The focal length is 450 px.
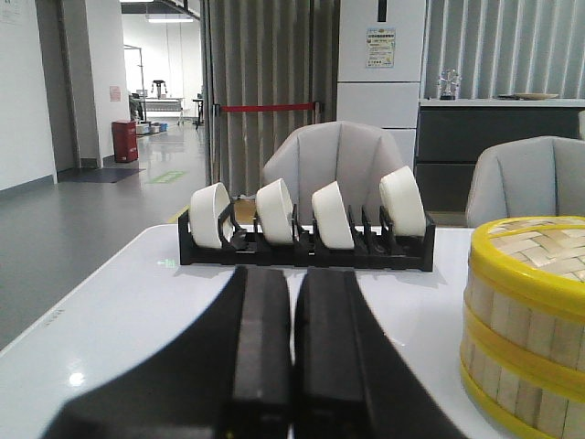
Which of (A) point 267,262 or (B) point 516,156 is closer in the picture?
(A) point 267,262

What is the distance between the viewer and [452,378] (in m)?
0.446

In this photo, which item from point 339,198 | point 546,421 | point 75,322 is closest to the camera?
point 546,421

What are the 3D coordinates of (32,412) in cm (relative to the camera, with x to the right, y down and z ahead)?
(-22.8, 18.6, 39.4)

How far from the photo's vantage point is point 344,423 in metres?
0.078

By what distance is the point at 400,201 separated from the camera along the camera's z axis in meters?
0.686

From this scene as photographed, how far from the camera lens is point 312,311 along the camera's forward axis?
0.343 feet

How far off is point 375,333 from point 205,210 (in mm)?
630

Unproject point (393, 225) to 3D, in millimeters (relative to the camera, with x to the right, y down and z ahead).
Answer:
(159, 42, 711)

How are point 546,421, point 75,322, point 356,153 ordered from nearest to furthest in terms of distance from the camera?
point 546,421
point 75,322
point 356,153

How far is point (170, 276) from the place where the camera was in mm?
678

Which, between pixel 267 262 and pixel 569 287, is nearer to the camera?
pixel 569 287

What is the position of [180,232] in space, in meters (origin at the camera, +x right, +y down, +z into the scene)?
(-0.179, 0.053, 0.712)

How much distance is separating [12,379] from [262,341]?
1.509 ft

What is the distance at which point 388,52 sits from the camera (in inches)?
121.58

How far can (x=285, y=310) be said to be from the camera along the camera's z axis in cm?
10.8

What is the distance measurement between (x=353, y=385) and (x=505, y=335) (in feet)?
1.112

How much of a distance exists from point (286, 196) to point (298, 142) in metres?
0.811

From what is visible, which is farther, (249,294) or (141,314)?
(141,314)

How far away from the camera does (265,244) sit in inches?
29.02

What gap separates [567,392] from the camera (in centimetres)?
33.4

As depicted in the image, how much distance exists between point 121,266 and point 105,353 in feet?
0.818

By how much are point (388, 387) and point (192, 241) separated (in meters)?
0.665
